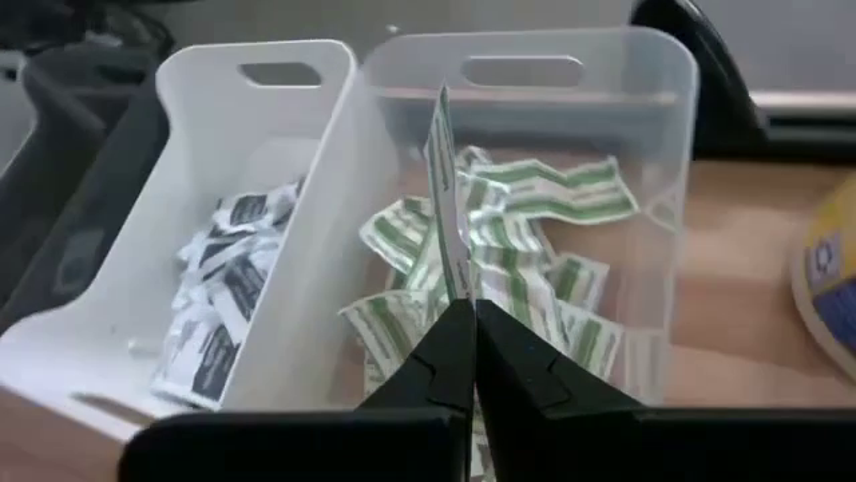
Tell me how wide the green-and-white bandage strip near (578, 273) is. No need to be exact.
3 cm
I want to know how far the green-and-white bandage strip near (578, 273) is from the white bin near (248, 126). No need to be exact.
24 cm
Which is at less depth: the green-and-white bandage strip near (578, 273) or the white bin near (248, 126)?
the green-and-white bandage strip
